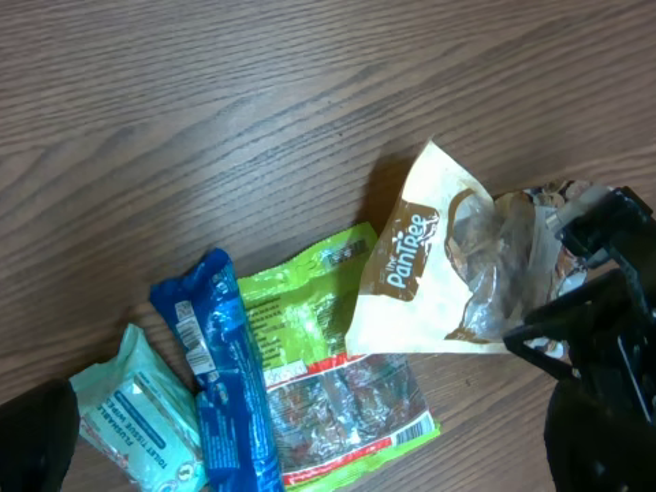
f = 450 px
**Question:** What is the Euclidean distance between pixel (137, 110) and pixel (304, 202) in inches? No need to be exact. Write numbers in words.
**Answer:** five inches

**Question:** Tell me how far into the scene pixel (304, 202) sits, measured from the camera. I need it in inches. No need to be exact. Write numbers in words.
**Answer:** thirteen inches

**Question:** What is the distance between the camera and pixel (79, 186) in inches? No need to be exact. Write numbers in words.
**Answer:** eleven inches

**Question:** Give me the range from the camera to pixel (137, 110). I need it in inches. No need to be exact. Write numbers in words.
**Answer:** eleven inches

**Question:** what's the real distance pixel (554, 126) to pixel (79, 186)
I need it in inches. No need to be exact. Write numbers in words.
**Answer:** fifteen inches

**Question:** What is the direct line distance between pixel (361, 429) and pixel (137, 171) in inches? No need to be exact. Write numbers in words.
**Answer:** ten inches

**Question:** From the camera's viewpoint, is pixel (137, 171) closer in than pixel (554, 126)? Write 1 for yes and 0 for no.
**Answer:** 1

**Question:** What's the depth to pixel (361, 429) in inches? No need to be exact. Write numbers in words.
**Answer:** thirteen inches

